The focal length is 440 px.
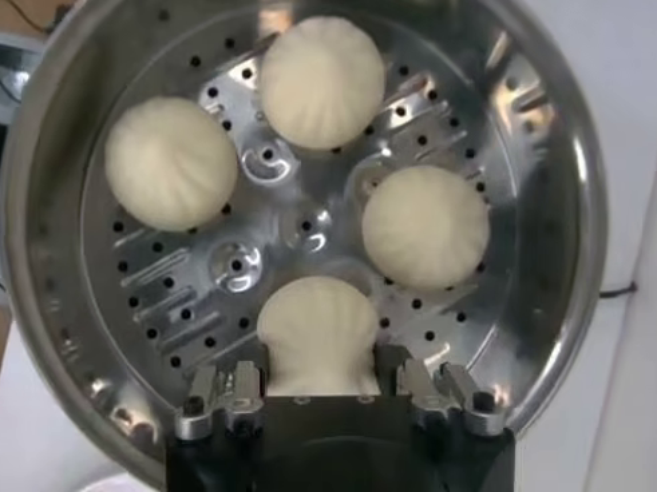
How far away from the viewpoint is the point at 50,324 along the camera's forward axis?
0.210 m

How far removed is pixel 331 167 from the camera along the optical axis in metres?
0.283

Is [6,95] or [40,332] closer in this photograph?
[40,332]

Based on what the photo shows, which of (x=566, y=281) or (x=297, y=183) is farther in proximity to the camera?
(x=297, y=183)

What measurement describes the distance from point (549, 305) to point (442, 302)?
6.3 cm

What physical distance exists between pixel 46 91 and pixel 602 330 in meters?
0.507

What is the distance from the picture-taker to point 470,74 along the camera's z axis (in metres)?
0.272

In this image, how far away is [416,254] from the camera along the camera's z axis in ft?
0.816

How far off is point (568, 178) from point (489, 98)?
0.068 meters

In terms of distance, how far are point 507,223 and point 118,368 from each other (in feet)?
0.841

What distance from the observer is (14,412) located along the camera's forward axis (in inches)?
15.80

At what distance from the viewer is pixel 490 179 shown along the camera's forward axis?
0.280m

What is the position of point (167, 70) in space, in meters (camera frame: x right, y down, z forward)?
(-0.102, -0.111, 0.275)

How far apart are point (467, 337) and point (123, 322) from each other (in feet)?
0.715

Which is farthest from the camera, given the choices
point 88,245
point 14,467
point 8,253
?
point 14,467

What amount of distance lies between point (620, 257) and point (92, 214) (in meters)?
0.482

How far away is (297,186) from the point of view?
28.1 centimetres

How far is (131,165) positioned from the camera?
23.3cm

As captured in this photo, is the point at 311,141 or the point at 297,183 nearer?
the point at 311,141

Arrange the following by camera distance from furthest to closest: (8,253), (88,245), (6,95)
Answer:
(6,95), (88,245), (8,253)

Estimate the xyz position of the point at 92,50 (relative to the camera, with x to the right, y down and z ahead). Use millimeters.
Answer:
(-120, -100, 218)

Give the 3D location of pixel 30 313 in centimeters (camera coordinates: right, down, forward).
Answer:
(-14.2, 3.2, 20.0)

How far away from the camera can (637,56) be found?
0.464m
